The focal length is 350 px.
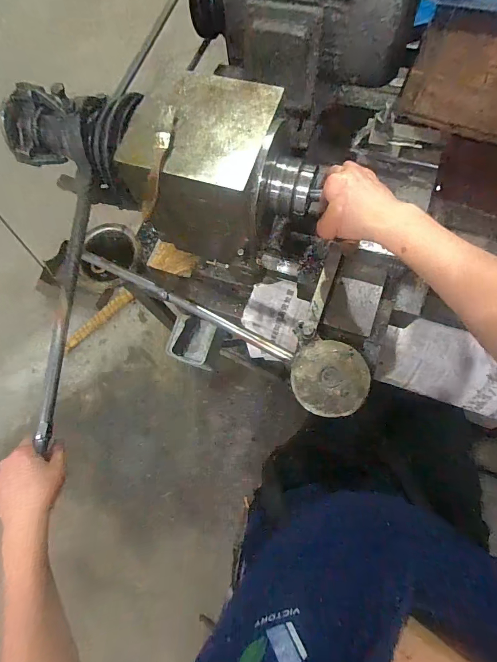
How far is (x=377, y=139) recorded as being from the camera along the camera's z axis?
0.470 metres

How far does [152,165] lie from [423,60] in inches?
15.56

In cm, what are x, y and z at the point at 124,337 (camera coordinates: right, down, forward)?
(-51.9, 3.0, 146.7)

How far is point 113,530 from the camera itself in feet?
4.094

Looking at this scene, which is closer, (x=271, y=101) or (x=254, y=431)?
(x=271, y=101)

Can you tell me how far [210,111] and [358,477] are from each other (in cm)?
59.3

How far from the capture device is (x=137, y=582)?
3.875 ft

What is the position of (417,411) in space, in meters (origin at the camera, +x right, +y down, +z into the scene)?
(0.330, 0.159, 0.687)

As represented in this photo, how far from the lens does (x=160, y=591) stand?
1166 millimetres

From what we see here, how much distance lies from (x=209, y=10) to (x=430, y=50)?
1.360ft

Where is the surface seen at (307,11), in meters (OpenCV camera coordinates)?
(0.088, -0.477, 0.537)

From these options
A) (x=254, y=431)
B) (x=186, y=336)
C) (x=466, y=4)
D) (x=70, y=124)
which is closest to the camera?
(x=466, y=4)

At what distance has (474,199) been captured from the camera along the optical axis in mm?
710

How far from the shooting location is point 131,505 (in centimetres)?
128.7

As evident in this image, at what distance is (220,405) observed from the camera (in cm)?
137.9

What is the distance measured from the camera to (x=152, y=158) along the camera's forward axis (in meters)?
0.424

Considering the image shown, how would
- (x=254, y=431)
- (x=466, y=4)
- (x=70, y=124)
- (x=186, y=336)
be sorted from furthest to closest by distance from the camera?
(x=254, y=431) > (x=186, y=336) > (x=70, y=124) > (x=466, y=4)

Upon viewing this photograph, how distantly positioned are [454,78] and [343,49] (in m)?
0.190

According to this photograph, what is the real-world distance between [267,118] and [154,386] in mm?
1177

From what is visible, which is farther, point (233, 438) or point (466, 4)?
point (233, 438)

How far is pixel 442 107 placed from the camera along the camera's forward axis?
1.692 ft

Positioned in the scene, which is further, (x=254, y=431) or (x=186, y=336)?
(x=254, y=431)

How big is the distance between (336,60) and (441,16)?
0.189 meters
